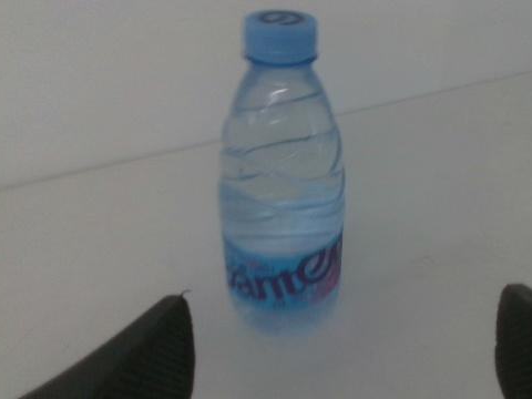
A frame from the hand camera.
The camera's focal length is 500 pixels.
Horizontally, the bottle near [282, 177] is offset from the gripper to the left.
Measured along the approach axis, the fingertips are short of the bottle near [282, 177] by 12 centimetres.
